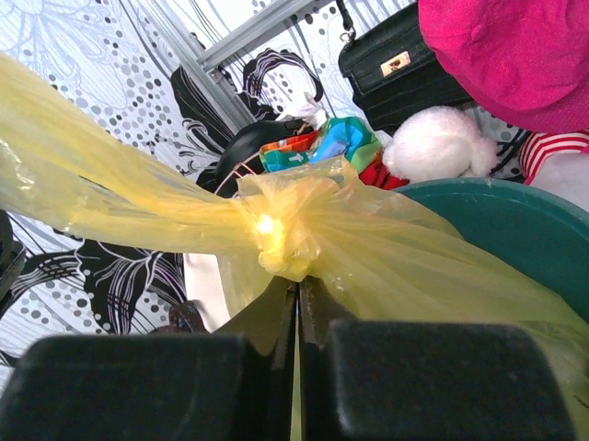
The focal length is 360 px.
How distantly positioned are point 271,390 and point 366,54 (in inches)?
20.62

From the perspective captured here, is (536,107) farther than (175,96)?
No

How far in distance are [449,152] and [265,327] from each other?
450mm

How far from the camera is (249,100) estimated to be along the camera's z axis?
0.781 meters

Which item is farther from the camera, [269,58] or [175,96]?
[175,96]

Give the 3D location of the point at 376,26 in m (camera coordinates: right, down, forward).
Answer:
(0.110, -0.273, 0.484)

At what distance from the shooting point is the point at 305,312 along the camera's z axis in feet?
0.303

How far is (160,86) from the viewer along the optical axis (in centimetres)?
71.4

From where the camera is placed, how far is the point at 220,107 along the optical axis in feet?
2.628

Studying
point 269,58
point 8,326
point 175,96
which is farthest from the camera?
point 175,96

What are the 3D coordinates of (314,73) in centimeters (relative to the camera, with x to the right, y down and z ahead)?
(3.3, -27.7, 64.8)

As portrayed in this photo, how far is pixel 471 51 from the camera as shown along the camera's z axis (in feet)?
1.101

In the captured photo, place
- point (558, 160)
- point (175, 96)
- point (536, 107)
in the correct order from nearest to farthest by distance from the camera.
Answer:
1. point (536, 107)
2. point (558, 160)
3. point (175, 96)

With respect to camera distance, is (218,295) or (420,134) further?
(218,295)

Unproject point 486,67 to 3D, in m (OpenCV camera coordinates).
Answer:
(0.188, -0.156, 0.349)

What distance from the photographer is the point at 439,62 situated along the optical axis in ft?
1.325

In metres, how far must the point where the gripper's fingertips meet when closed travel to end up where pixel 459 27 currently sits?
0.301

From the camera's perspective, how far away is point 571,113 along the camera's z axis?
0.388 metres

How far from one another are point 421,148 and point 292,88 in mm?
330

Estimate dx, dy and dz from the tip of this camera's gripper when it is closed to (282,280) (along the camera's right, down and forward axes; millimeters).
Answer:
(-4, 0, -30)

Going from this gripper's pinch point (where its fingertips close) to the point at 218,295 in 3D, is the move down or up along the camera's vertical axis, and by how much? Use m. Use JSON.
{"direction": "down", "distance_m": 0.109}

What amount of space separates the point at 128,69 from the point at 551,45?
663 mm

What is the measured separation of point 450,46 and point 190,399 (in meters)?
0.384

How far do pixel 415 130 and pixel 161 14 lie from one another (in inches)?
21.69

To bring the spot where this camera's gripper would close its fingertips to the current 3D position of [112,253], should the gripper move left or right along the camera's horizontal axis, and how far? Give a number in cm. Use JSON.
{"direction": "left", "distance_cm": 33.4}

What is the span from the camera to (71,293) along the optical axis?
60.1 centimetres

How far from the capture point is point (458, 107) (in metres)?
0.522
